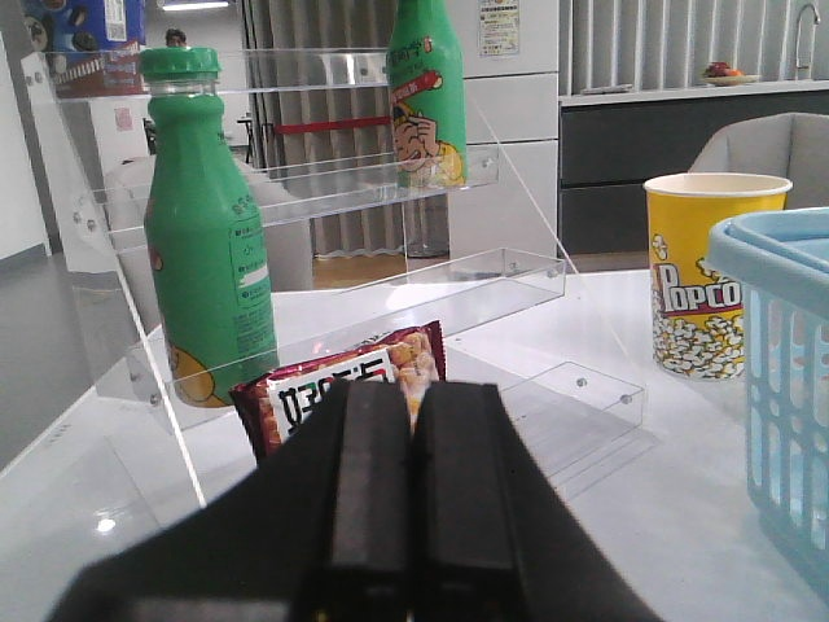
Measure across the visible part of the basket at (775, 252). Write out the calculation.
Real span ≈ 19.5 cm
Opposite edges: (768, 213), (768, 533)
Span in the image = 533 - 213 = 320 px
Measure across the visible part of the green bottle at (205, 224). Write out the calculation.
Real span ≈ 6.3 cm
Opposite edges: (147, 234), (259, 215)
Span in the image = √((259 - 147)² + (234 - 215)²) = 114 px
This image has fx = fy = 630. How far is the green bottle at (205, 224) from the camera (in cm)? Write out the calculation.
Distance from the camera = focal length × real span / span in the image = 630 × 6.3 / 114 = 34.8 cm
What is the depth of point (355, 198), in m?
0.496
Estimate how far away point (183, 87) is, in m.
0.343
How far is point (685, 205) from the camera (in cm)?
54.3
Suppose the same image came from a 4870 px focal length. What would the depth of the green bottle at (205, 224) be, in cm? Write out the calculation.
Distance from the camera = focal length × real span / span in the image = 4870 × 6.3 / 114 = 269.1 cm
